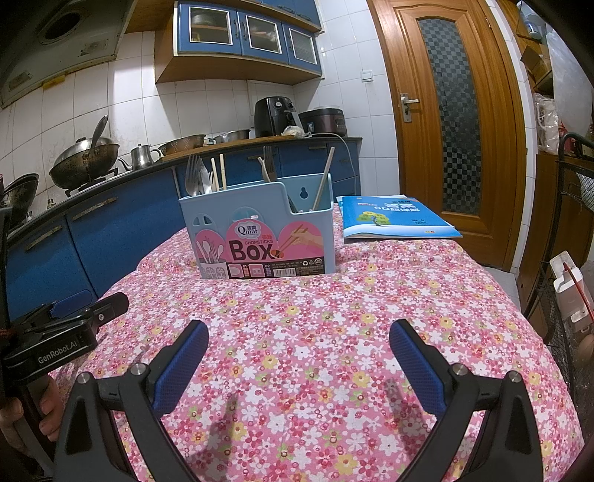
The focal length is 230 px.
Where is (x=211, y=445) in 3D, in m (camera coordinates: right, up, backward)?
(-0.053, -0.115, -0.097)

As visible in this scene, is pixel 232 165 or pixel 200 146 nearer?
pixel 232 165

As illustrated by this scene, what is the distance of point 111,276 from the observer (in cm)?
50.6

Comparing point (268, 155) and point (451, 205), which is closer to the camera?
point (268, 155)

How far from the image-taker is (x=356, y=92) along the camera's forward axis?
120.3 cm

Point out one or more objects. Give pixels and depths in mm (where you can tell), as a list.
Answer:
- floral tablecloth (316, 314): 199 mm
- blue booklet (393, 218): 376 mm
- wire rack (545, 304)

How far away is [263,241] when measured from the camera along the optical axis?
25.0cm

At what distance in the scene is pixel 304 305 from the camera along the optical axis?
0.698 feet

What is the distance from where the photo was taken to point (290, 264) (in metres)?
0.26

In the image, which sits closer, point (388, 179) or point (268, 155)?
point (268, 155)

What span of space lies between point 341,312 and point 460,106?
1.39 metres

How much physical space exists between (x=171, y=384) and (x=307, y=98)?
1.88 metres

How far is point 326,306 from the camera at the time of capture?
8.20 inches

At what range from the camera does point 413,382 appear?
75mm

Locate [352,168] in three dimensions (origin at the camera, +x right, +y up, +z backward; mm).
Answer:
(350, 577, -1361)

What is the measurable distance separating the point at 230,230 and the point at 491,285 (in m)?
0.30

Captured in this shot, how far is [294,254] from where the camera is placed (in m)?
0.26

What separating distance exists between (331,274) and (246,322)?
11.0 centimetres
